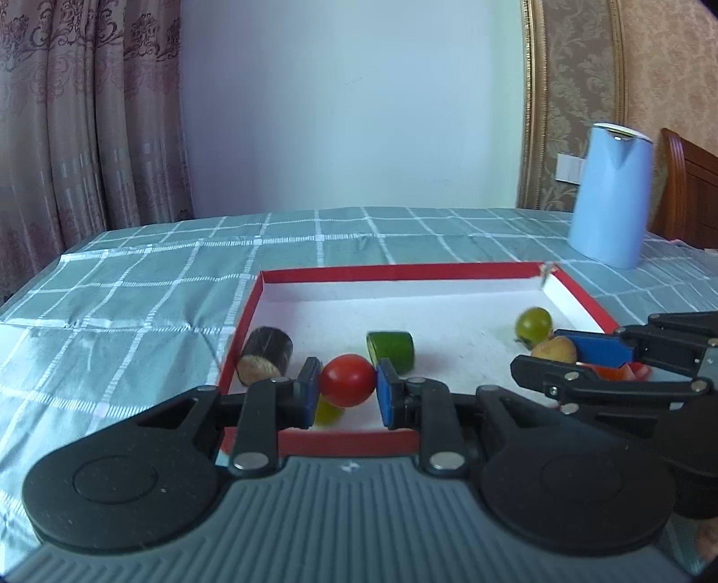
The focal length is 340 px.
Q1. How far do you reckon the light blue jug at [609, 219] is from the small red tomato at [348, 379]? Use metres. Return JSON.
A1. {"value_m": 0.519}

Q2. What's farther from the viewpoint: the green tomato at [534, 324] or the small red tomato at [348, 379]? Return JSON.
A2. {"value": "green tomato"}

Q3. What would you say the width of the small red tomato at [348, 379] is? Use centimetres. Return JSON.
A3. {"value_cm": 2.5}

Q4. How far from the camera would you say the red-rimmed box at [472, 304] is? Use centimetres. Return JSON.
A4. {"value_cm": 31.9}

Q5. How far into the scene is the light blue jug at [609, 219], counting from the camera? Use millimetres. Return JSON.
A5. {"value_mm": 410}

